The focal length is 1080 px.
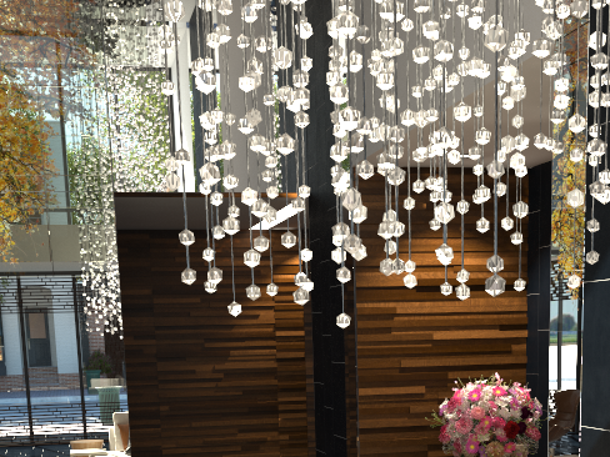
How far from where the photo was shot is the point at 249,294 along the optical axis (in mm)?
3202

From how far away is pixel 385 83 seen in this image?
291cm

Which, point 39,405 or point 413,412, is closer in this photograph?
point 413,412

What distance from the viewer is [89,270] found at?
870 cm

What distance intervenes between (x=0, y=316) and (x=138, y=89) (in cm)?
202

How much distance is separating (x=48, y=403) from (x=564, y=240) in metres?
5.23

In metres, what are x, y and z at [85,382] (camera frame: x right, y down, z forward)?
(-1.73, 1.18, 8.61)

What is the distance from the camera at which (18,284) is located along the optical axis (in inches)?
338

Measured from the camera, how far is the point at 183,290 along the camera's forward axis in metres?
11.7

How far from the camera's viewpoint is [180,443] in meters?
11.6

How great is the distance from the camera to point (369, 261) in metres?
7.75

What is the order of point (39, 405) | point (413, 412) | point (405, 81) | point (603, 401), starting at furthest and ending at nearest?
point (39, 405) → point (413, 412) → point (405, 81) → point (603, 401)

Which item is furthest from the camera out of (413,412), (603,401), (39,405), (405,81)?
(39,405)

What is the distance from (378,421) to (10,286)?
3.04 metres

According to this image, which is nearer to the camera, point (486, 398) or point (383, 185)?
point (486, 398)

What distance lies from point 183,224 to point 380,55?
817 centimetres

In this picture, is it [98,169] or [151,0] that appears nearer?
[98,169]

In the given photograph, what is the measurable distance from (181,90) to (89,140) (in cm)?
130

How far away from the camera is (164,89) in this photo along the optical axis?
2.84 meters

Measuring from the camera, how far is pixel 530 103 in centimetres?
584

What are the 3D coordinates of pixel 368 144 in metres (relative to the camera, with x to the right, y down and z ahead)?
(0.41, -0.51, 7.39)

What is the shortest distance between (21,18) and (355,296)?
2822 millimetres

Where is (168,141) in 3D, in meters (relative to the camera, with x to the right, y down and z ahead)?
(-1.05, -0.62, 8.93)
